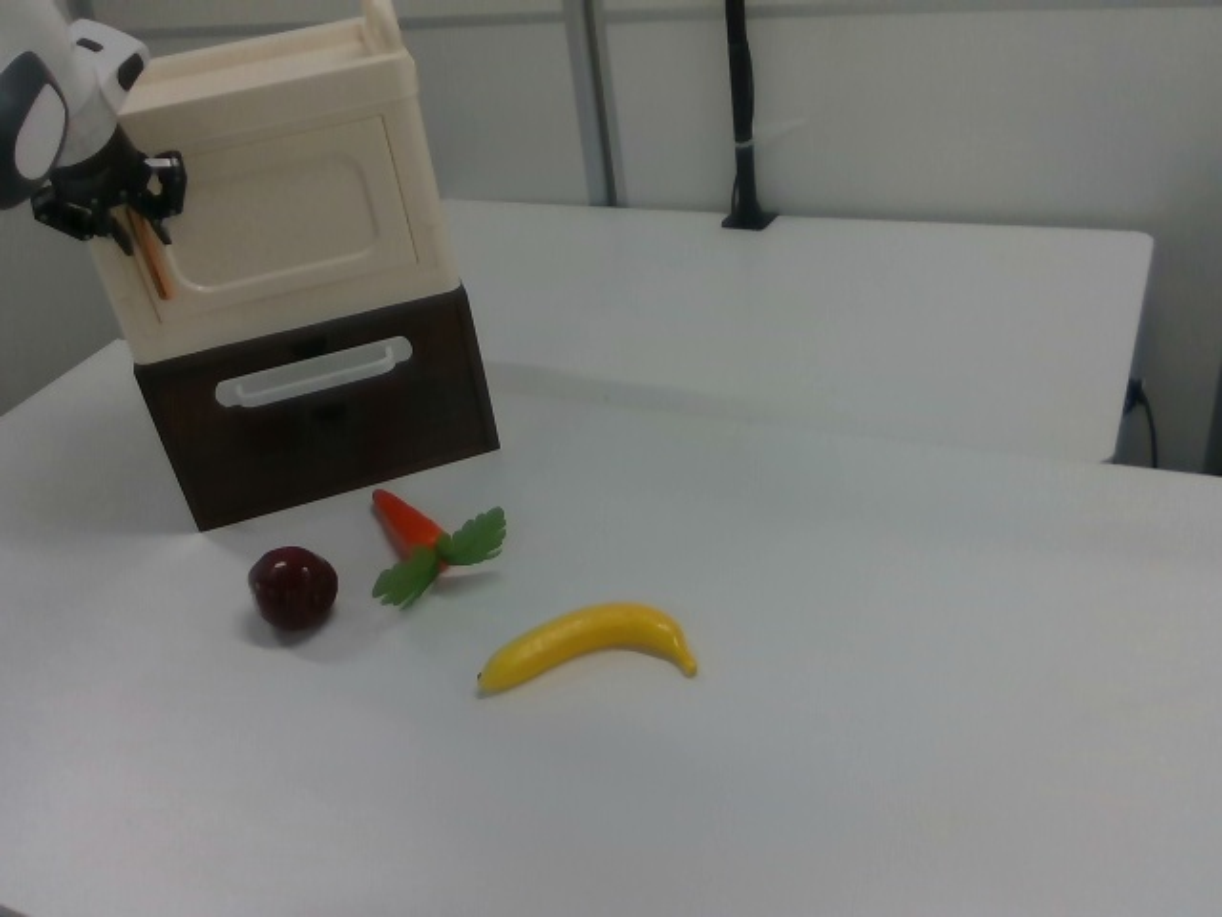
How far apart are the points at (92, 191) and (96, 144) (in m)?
0.060
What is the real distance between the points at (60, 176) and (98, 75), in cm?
9.3
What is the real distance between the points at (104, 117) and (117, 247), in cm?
20.1
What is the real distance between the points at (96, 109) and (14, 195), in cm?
12.7
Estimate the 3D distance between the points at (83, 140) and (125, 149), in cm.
6.3
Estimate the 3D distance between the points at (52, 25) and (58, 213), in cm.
22.9
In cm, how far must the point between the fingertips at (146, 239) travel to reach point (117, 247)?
2.8
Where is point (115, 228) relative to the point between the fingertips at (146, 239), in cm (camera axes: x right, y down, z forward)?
-1.4, -0.4, -3.6
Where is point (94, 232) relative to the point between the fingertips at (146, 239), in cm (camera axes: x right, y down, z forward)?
-2.9, 0.2, -4.7
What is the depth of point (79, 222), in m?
1.065
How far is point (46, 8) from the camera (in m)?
0.832
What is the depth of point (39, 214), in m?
1.020
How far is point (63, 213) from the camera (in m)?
1.042
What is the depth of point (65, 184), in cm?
96.8
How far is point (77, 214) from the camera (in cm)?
106.6
